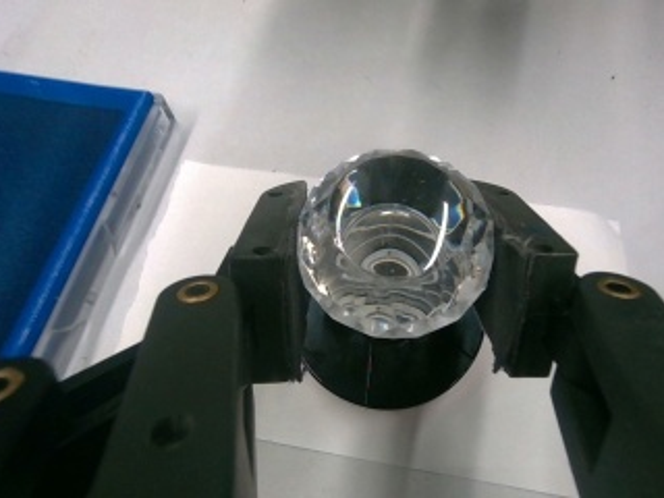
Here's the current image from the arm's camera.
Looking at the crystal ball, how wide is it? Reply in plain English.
For the crystal ball, the width is 3.7cm.
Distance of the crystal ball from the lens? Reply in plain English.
The distance between the camera and the crystal ball comes out to 9.3cm.
